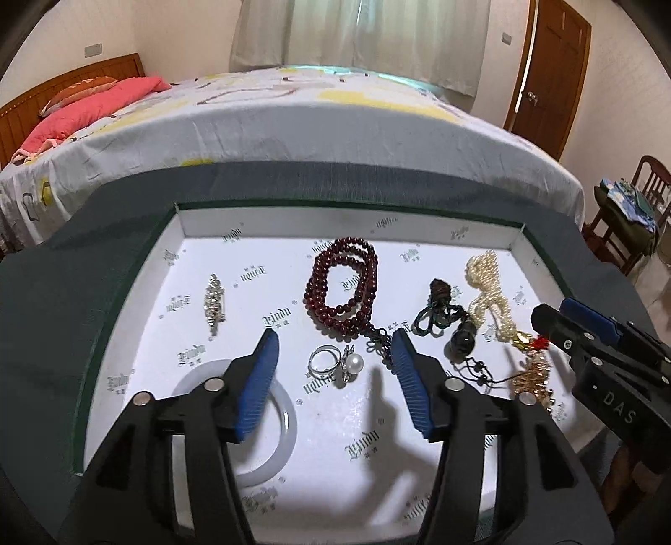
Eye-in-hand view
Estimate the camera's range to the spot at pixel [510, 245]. about 22.5 cm
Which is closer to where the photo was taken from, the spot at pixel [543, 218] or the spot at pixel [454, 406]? the spot at pixel [454, 406]
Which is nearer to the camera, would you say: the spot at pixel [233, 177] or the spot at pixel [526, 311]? the spot at pixel [526, 311]
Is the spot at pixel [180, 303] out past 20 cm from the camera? nope
